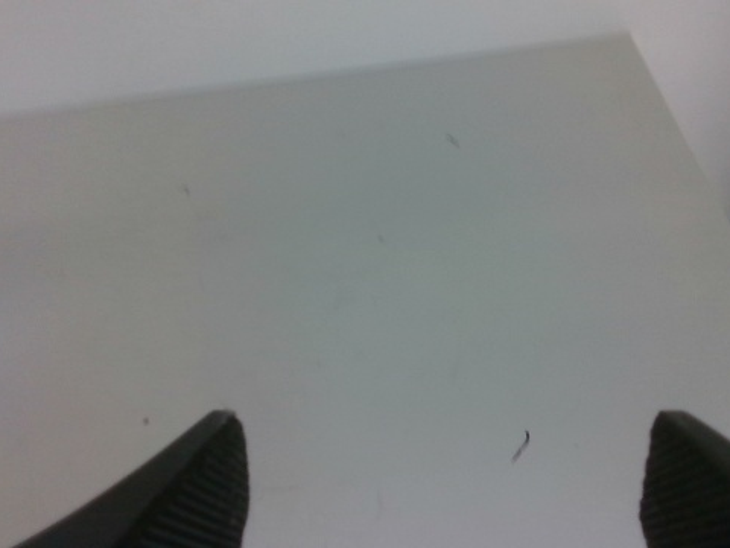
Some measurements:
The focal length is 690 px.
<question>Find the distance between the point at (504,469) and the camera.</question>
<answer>0.340 metres, roughly.</answer>
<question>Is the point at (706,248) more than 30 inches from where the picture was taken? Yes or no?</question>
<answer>no</answer>
